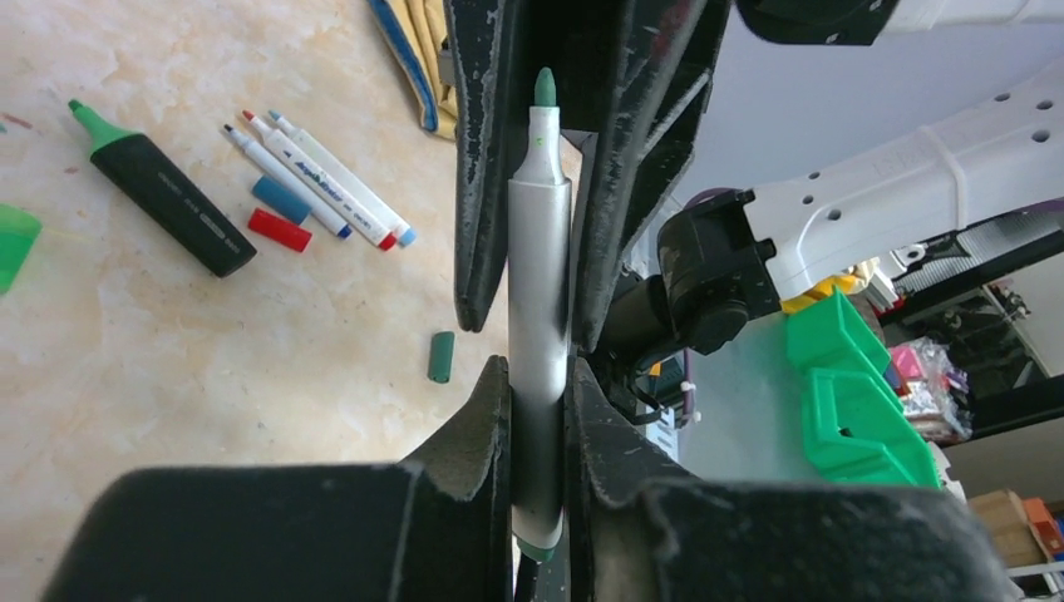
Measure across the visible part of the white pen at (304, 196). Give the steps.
Real size: about 8.7 cm
Edge pixels: (225, 126), (348, 235)
Size in pixels = sqrt((348 - 225)^2 + (235 - 126)^2) = 164 px
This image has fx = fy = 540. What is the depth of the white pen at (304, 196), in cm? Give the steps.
Distance from the camera = focal length * real size / size in pixels = 540 * 8.7 / 164 = 28.6 cm
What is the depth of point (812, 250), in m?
0.335
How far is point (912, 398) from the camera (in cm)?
344.5
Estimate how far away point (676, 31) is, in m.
0.100
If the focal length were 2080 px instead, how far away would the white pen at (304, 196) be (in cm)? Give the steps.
Distance from the camera = focal length * real size / size in pixels = 2080 * 8.7 / 164 = 110.3 cm
